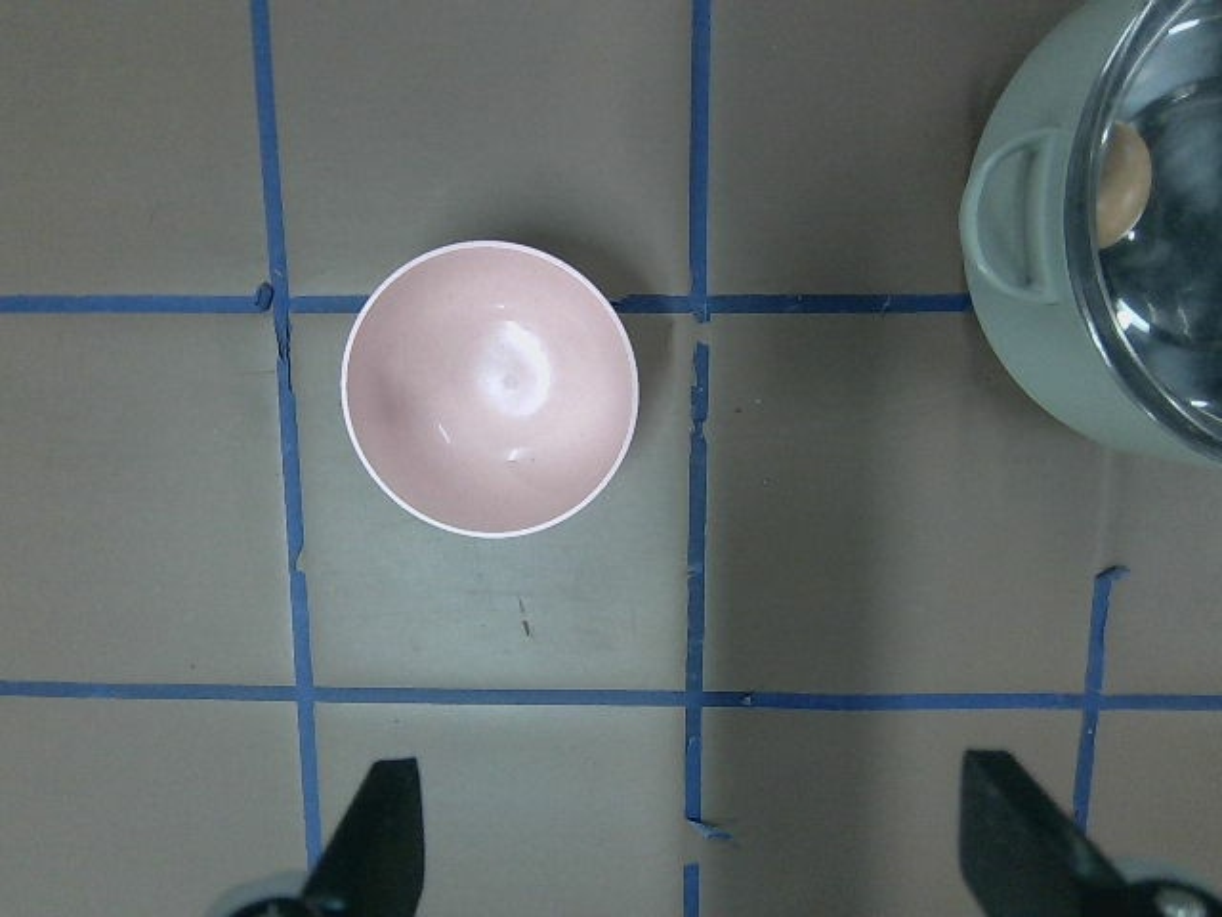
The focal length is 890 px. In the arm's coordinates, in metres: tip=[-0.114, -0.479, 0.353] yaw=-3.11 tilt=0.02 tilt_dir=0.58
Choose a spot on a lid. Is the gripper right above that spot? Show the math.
Lid: pixel (1142, 224)
Spot straight below the gripper: (655, 482)
Error right in the image ≈ 0.243 m
Error up in the image ≈ 0.134 m
Image right, in the arm's axes = (cos(yaw), sin(yaw)) = (cos(-3.11), sin(-3.11)) = (-1.000, -0.032)
Image up, in the arm's axes = (-sin(yaw), cos(yaw)) = (0.032, -1.000)
Move = error right * image right + error up * image up = 0.243 * (-1.000, -0.032) + 0.134 * (0.032, -1.000) = (-0.239, -0.142) m
Target = tip + move = (-0.114, -0.479) + (-0.239, -0.142) = (-0.353, -0.621) m
Length of the move = sqrt((-0.239)^2 + (-0.142)^2) = 0.278 m
Lined up (within 0.02 m)? 0.278 >= 0.02, so no
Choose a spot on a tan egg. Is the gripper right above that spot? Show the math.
Tan egg: pixel (1127, 180)
Spot straight below the gripper: (655, 482)
Error right in the image ≈ 0.219 m
Error up in the image ≈ 0.151 m
Image right, in the arm's axes = (cos(yaw), sin(yaw)) = (cos(-3.11), sin(-3.11)) = (-1.000, -0.032)
Image up, in the arm's axes = (-sin(yaw), cos(yaw)) = (0.032, -1.000)
Move = error right * image right + error up * image up = 0.219 * (-1.000, -0.032) + 0.151 * (0.032, -1.000) = (-0.214, -0.158) m
Target = tip + move = (-0.114, -0.479) + (-0.214, -0.158) = (-0.328, -0.637) m
Length of the move = sqrt((-0.214)^2 + (-0.158)^2) = 0.266 m
Lined up (within 0.02 m)? 0.266 >= 0.02, so no
